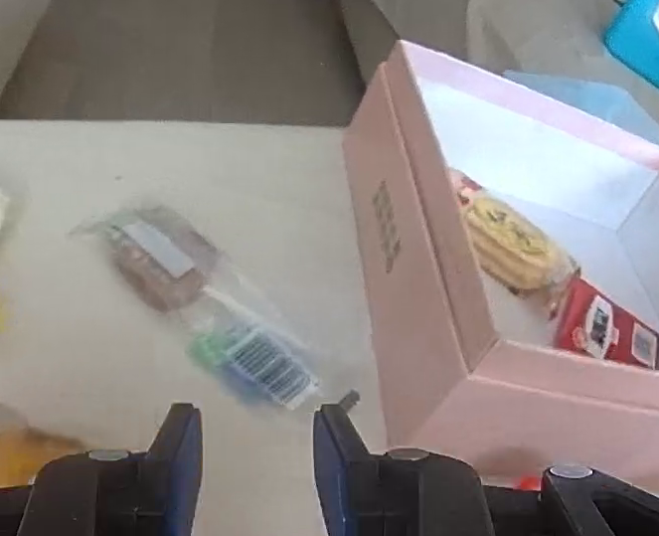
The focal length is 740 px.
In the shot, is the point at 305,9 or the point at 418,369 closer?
the point at 418,369

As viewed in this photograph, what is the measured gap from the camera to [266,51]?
1.639m

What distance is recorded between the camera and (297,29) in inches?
70.79

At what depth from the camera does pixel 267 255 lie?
30.5 cm

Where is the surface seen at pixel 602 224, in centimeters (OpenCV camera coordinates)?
(17.3, -2.6, 44.9)

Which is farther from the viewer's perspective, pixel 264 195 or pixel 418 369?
pixel 264 195

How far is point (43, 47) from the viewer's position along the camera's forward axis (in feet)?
4.229

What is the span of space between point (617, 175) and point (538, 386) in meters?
0.237

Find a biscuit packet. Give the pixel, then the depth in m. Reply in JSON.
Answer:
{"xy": [515, 234], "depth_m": 0.354}

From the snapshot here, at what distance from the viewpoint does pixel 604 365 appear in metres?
0.231

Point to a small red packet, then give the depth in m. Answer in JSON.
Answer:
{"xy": [609, 328], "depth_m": 0.361}

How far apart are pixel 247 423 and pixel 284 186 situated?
0.447 ft

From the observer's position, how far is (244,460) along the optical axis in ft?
0.754

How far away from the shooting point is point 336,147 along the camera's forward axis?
0.389 m

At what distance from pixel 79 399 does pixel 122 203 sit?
97 mm

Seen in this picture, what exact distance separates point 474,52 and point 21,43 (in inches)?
25.63

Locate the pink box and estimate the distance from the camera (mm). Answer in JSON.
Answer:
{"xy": [450, 383], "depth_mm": 233}

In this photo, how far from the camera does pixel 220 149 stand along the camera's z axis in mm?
344

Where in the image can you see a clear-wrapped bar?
(192, 293)

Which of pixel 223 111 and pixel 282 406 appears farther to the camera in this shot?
pixel 223 111

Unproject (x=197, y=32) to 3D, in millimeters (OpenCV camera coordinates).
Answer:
(-288, -524, 1582)
